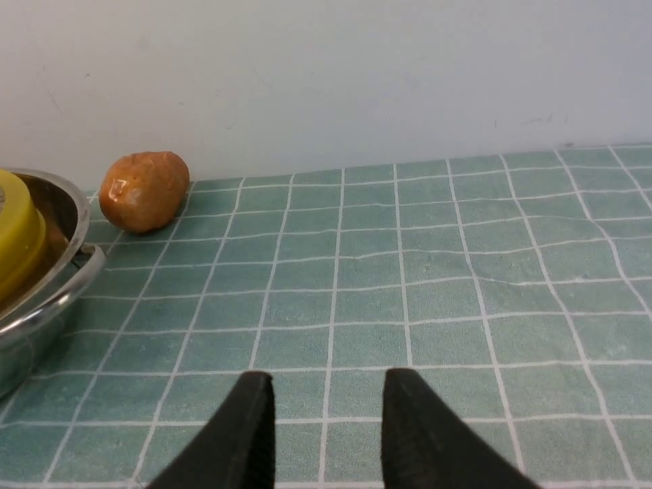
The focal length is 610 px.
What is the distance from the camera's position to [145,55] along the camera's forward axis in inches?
20.41

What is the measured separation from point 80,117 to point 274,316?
0.298 meters

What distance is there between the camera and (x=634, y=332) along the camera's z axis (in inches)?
13.08

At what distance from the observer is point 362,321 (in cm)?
37.5

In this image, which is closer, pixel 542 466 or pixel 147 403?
pixel 542 466

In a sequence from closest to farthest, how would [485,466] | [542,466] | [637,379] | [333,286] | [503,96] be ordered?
[485,466]
[542,466]
[637,379]
[333,286]
[503,96]

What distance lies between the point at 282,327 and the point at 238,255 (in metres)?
0.099

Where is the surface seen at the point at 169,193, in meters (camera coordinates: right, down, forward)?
(-0.127, -0.042, 0.498)

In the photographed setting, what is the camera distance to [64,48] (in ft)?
1.710

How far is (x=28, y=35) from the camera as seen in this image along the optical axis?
517 millimetres

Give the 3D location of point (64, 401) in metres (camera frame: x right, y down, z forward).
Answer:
(-0.153, 0.092, 0.355)

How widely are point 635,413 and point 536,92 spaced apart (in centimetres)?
29.6

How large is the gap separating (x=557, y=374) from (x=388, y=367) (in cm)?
8.6

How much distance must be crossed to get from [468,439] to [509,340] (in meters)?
0.266

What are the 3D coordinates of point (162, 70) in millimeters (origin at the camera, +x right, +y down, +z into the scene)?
(-139, -148, 525)

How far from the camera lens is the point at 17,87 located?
54.6 centimetres

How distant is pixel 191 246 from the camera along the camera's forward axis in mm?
487

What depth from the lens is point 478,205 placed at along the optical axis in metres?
0.467

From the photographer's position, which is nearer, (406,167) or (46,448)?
(46,448)

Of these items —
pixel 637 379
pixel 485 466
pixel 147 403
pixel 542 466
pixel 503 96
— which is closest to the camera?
pixel 485 466

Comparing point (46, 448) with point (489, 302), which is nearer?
point (46, 448)

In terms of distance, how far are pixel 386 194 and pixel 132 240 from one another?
0.699 ft

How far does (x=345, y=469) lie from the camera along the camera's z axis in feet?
0.941
